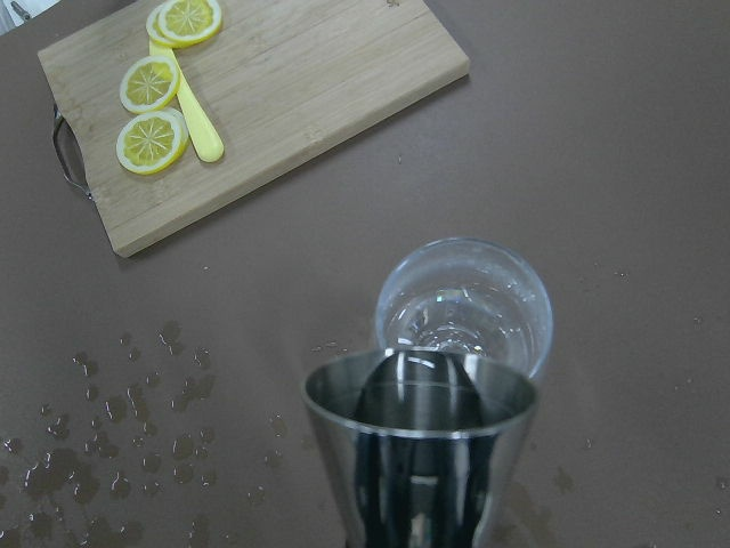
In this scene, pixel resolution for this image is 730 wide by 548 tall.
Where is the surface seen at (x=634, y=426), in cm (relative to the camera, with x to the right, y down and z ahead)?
(17.8, 9.9, 35.0)

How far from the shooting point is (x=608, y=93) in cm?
42.8

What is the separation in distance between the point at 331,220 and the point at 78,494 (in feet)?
0.899

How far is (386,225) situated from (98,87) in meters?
0.293

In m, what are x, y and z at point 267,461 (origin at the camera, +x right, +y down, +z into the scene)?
(-0.069, 0.130, 0.372)

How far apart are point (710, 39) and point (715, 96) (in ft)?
0.183

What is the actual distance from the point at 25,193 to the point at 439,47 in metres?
0.384

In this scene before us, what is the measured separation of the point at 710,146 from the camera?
1.324 feet

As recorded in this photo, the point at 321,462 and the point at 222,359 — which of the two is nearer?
the point at 321,462

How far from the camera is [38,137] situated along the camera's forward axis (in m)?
0.488

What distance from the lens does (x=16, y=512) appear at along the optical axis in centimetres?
38.4

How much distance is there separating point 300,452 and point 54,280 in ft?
0.832

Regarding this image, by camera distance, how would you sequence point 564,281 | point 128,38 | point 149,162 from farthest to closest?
point 128,38, point 149,162, point 564,281

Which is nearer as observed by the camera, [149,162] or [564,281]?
[564,281]

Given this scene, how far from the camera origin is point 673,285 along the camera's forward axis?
37.5 centimetres

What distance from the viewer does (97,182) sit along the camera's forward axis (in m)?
0.443

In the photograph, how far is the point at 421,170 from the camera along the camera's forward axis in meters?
0.428

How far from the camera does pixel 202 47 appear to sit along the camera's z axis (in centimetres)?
47.4

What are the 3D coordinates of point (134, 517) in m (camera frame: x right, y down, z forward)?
(-0.163, 0.169, 0.372)

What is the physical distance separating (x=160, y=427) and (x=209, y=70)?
0.302 meters

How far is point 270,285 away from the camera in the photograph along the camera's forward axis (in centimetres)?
41.3

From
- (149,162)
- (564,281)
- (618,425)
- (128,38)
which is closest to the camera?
(618,425)
